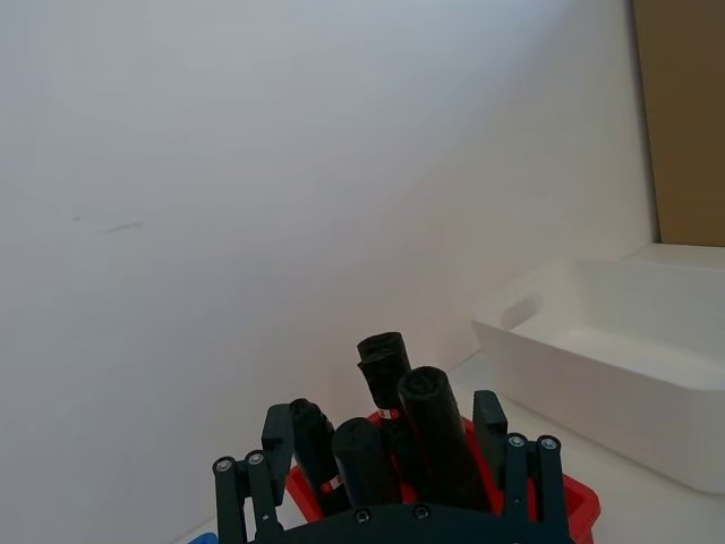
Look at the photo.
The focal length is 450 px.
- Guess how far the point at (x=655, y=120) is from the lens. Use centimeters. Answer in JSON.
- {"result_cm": 72.5}
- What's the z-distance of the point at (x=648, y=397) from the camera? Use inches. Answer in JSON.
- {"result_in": 13.9}
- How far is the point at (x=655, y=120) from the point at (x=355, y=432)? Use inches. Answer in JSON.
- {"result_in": 28.7}
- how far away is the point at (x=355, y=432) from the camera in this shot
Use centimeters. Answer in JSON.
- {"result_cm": 30.5}
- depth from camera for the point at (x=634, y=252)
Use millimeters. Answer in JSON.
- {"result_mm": 793}
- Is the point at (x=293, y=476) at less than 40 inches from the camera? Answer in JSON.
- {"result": true}
